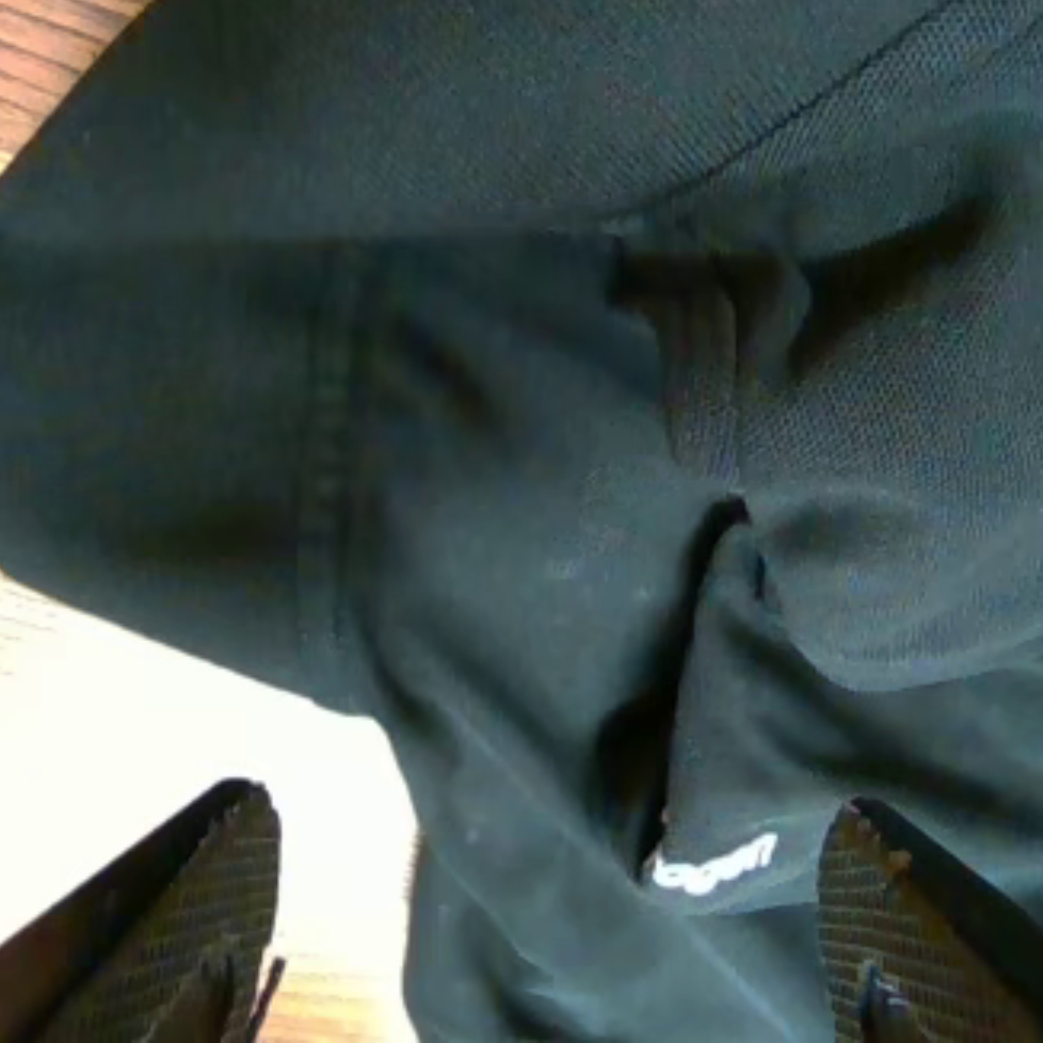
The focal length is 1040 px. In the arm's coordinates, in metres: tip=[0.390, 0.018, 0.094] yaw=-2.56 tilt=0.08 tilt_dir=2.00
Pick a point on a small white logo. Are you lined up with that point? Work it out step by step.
Small white logo: pixel (692, 878)
Spot straight below the gripper: (561, 380)
Gap right in the picture ≈ 0.029 m
Gap up in the picture ≈ -0.105 m
Picture right, in the arm's axes = (cos(yaw), sin(yaw)) = (cos(-2.56), sin(-2.56)) = (-0.836, -0.549)
Picture up, in the arm's axes = (-sin(yaw), cos(yaw)) = (0.549, -0.836)
Move = gap right * picture right + gap up * picture up = 0.029 * (-0.836, -0.549) + (-0.105) * (0.549, -0.836) = (-0.082, 0.072) m
Goal = tip + move = (0.390, 0.018) + (-0.082, 0.072) = (0.308, 0.090) m
Distance to move = sqrt((-0.082)^2 + 0.072^2) = 0.109 m
Lined up (within 0.02 m)? 0.109 >= 0.02, so no
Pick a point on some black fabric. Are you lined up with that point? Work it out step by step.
Black fabric: pixel (564, 228)
Spot straight below the gripper: (561, 380)
Gap right in the picture ≈ 0.000 m
Gap up in the picture ≈ 0.027 m
Picture right, in the arm's axes = (cos(yaw), sin(yaw)) = (cos(-2.56), sin(-2.56)) = (-0.836, -0.549)
Picture up, in the arm's axes = (-sin(yaw), cos(yaw)) = (0.549, -0.836)
Move = gap right * picture right + gap up * picture up = 0.000 * (-0.836, -0.549) + 0.027 * (0.549, -0.836) = (0.015, -0.023) m
Goal = tip + move = (0.390, 0.018) + (0.015, -0.023) = (0.405, -0.005) m
Distance to move = sqrt(0.015^2 + (-0.023)^2) = 0.027 m
Lined up (within 0.02 m)? 0.027 >= 0.02, so no
